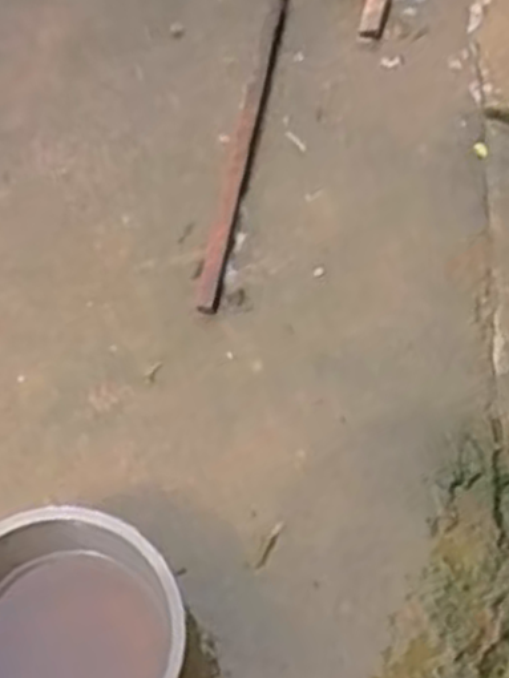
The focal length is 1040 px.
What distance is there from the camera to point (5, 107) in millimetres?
1627

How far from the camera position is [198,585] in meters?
1.274

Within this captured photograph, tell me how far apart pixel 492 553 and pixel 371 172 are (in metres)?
0.593

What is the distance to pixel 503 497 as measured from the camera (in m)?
1.296

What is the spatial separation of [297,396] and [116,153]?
19.13 inches

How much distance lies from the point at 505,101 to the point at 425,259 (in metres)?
0.268

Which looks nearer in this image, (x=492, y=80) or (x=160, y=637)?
(x=160, y=637)

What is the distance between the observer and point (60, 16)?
1.688 m

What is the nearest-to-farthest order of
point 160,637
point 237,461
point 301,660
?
1. point 160,637
2. point 301,660
3. point 237,461

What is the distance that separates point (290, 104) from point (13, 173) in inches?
16.93

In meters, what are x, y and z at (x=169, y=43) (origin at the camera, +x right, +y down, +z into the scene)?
(-0.132, -0.454, 1.649)

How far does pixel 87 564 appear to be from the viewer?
112.0cm

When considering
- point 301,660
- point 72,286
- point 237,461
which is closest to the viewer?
point 301,660

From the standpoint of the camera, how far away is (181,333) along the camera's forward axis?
144.8 cm

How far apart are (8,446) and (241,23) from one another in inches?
29.62

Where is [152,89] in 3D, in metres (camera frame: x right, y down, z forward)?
(-0.157, -0.378, 1.622)

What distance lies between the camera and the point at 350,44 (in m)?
1.620

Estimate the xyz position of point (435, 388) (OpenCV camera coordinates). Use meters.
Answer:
(0.238, 0.066, 1.367)

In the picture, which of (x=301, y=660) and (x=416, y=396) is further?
(x=416, y=396)

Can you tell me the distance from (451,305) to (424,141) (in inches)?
10.82

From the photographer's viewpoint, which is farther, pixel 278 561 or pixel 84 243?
pixel 84 243

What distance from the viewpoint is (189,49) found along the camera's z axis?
1.645 meters

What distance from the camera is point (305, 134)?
1559 millimetres
